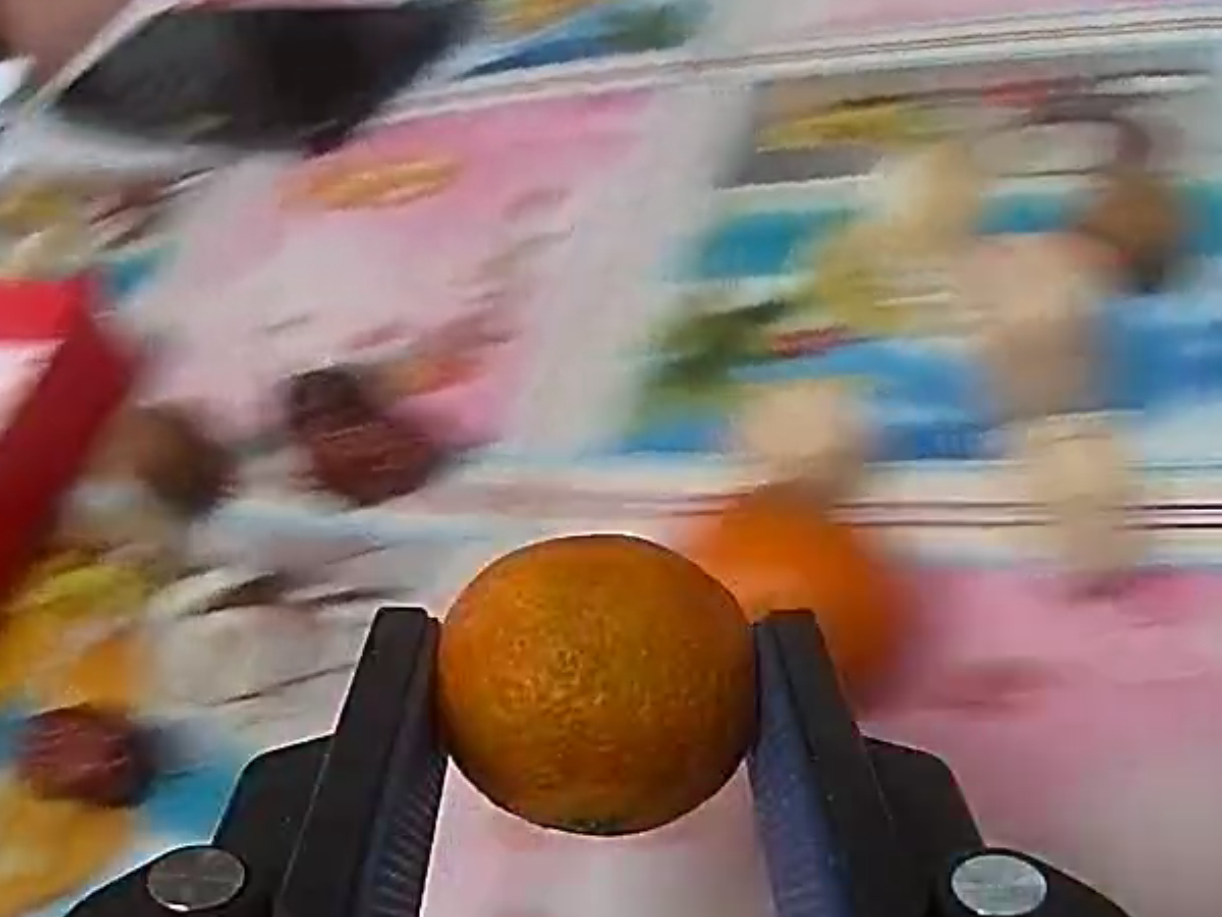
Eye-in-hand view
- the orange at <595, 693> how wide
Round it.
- Roughly 0.03 metres.
